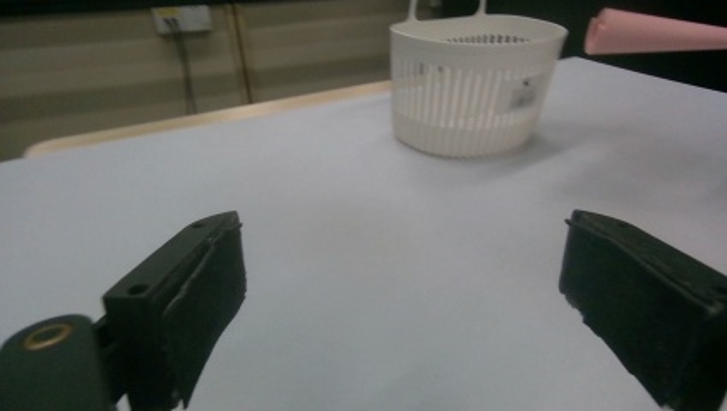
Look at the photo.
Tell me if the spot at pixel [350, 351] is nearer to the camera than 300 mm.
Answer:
Yep.
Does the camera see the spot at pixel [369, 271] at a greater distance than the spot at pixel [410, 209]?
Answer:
Nope.
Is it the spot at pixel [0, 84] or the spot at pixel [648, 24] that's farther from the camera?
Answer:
spot at pixel [0, 84]
